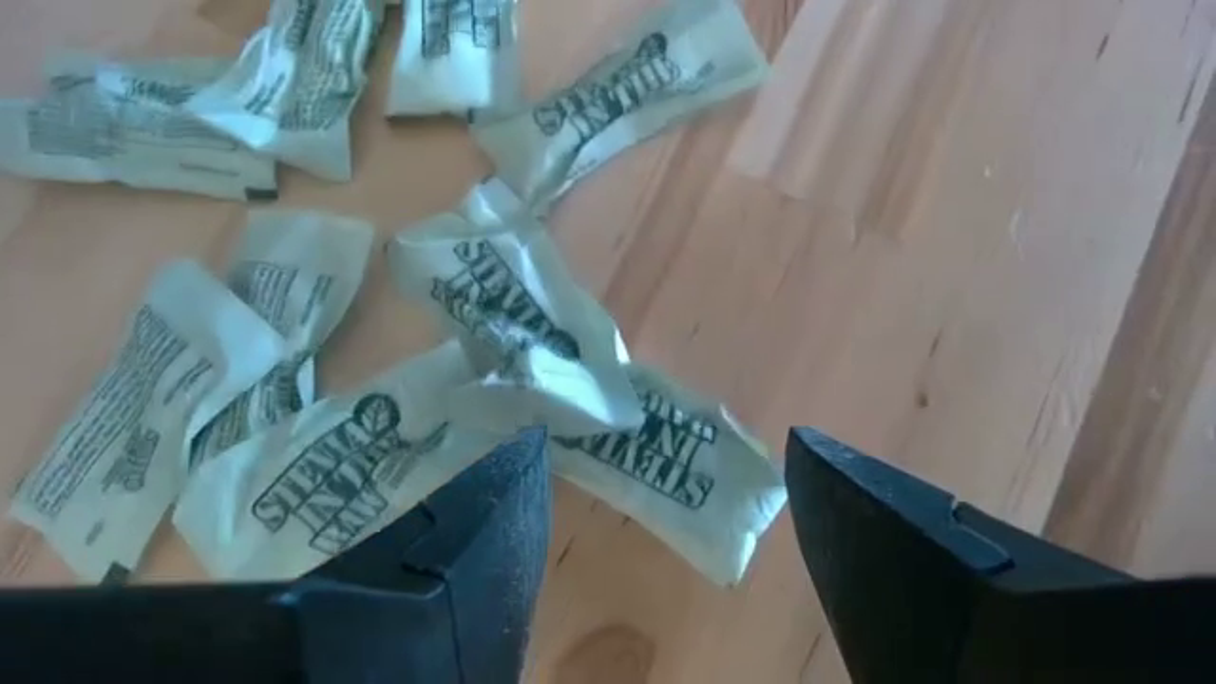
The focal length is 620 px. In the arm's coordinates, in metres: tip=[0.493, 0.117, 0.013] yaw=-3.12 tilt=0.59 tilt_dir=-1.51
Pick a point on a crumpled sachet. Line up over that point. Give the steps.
Crumpled sachet: pixel (569, 388)
Spot straight below the gripper: (673, 451)
Gap right in the picture ≈ -0.020 m
Gap up in the picture ≈ 0.010 m
Picture right, in the arm's axes = (cos(yaw), sin(yaw)) = (cos(-3.12), sin(-3.12)) = (-1.000, -0.022)
Picture up, in the arm's axes = (-sin(yaw), cos(yaw)) = (0.022, -1.000)
Move = gap right * picture right + gap up * picture up = -0.020 * (-1.000, -0.022) + 0.010 * (0.022, -1.000) = (0.020, -0.010) m
Target = tip + move = (0.493, 0.117) + (0.020, -0.010) = (0.513, 0.107) m
Length of the move = sqrt(0.020^2 + (-0.010)^2) = 0.022 m
Lined up to begin with (within 0.02 m)? 0.022 >= 0.02, so no
